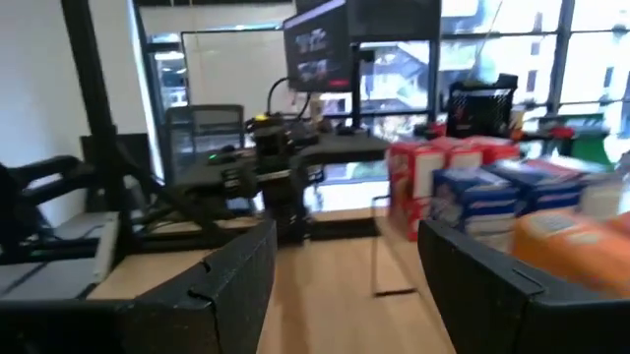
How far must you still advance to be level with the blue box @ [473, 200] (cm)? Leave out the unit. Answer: 13.3
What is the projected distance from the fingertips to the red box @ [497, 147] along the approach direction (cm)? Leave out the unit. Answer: 30.1
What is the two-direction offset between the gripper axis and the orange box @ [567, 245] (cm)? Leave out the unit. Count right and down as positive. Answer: [14.6, 5.5]
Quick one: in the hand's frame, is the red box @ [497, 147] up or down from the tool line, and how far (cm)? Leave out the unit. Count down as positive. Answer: 5.2
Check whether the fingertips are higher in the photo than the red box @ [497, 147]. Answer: no
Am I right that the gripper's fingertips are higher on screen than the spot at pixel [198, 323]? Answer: yes
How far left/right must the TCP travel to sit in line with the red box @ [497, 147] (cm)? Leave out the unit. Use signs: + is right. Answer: 21.7
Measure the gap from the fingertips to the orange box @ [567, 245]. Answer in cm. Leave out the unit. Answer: 17.4
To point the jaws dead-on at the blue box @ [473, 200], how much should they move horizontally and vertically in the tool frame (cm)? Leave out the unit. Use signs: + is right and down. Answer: [11.0, 4.9]
